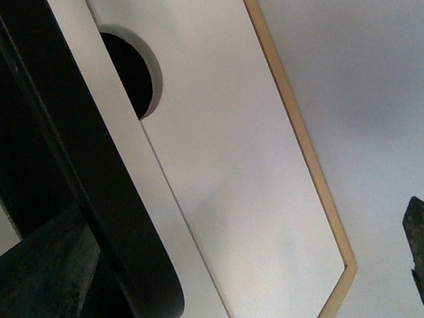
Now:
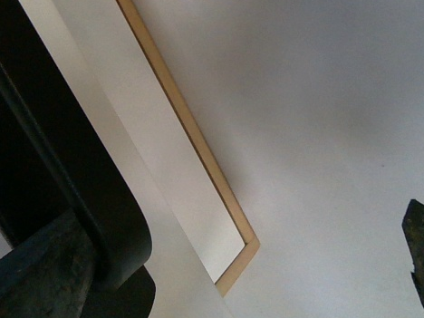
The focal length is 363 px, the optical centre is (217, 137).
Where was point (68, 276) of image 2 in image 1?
on the gripper
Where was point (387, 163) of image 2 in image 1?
out of view
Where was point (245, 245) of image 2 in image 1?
[345, 267]
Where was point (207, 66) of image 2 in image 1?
[336, 55]
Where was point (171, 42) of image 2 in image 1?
[291, 23]
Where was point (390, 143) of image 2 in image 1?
out of view
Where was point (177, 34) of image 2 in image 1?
[300, 14]
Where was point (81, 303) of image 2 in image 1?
on the gripper
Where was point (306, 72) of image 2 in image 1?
out of view
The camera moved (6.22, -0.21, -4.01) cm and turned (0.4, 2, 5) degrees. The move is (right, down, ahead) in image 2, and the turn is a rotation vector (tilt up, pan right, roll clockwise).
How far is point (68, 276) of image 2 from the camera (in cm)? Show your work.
In image 1: it moves with the camera, so can't triangulate
Estimated depth: about 8.2 cm
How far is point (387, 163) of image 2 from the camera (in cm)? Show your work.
In image 1: out of view, so can't triangulate
Estimated depth: about 20.4 cm
